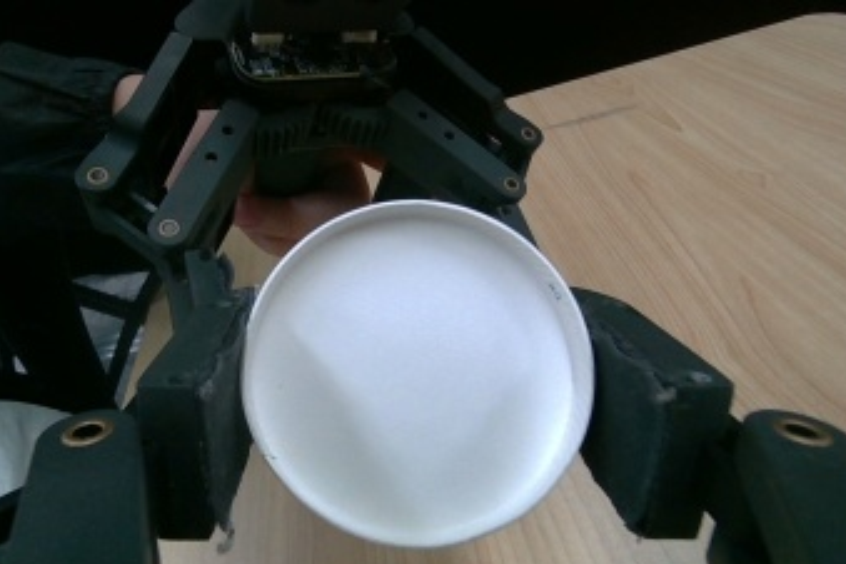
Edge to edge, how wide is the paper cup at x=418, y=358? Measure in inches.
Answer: Looks like 2 inches.
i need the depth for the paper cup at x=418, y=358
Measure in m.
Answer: Its depth is about 0.08 meters.
